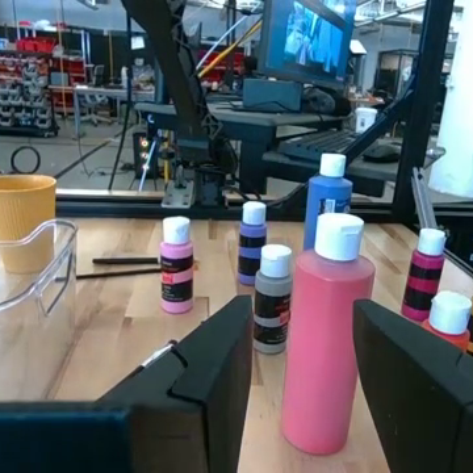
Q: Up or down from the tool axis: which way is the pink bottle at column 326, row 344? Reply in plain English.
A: In the gripper's own frame, the vertical direction toward the pink bottle at column 326, row 344 is down.
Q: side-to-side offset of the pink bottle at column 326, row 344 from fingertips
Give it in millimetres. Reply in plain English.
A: To be in line with the pink bottle at column 326, row 344, the fingertips should slide 28mm right.
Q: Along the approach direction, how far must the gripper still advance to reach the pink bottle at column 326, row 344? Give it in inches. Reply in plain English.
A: Along where the gripper points, the separation between its tips and the pink bottle at column 326, row 344 is 5in.
